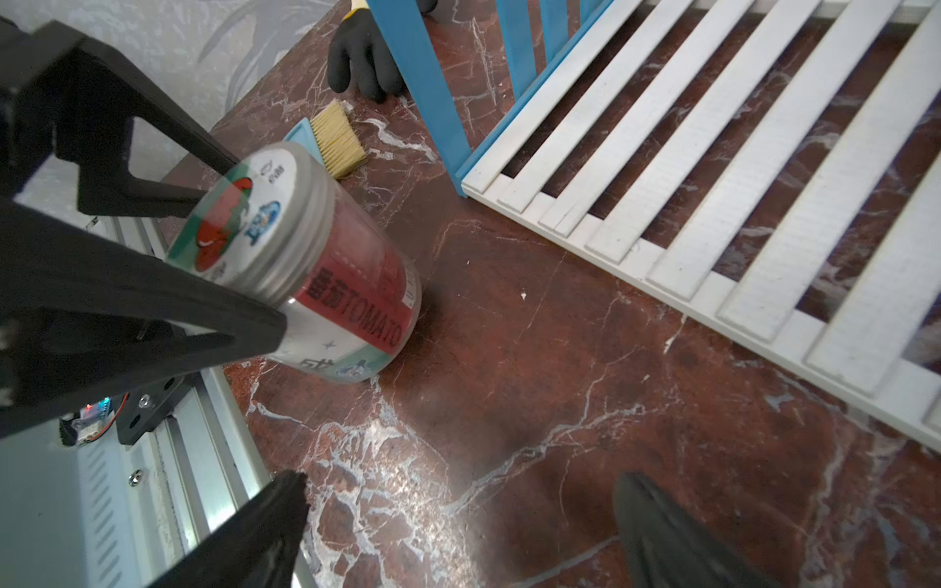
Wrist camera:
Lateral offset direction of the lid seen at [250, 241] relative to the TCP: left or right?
left
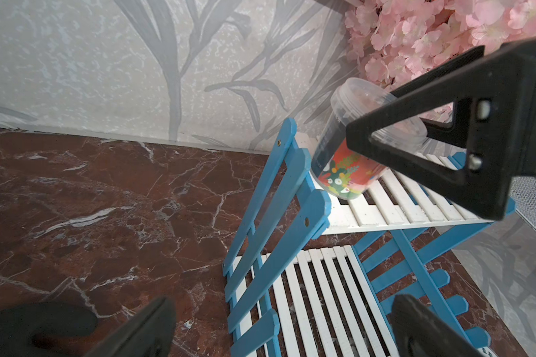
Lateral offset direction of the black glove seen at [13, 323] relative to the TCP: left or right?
left
